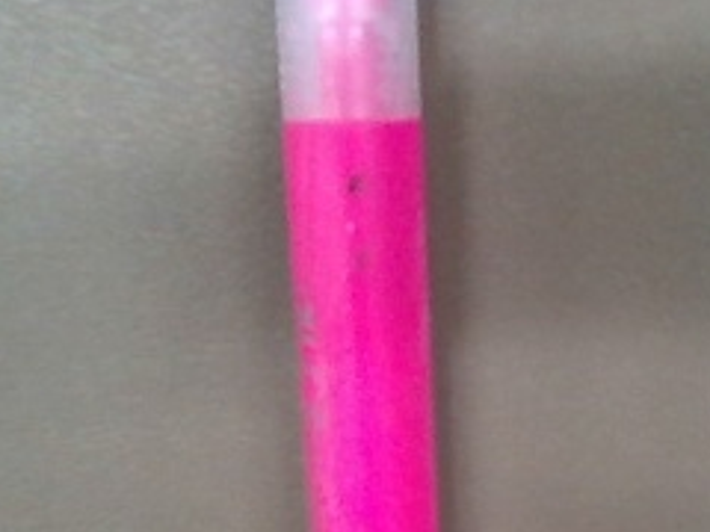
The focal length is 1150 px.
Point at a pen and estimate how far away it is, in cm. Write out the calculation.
Position in the image: (368, 444)
Edge pixels: (297, 318), (430, 310)
Size in pixels = sqrt((430 - 297)^2 + (318 - 310)^2) = 133 px
Physical size ≈ 1.5 cm
Distance from the camera = focal length * physical size / size in pixels = 1150 * 1.5 / 133 = 13.0 cm
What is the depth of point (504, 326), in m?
0.14
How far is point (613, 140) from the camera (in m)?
0.13
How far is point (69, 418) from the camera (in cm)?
14.6
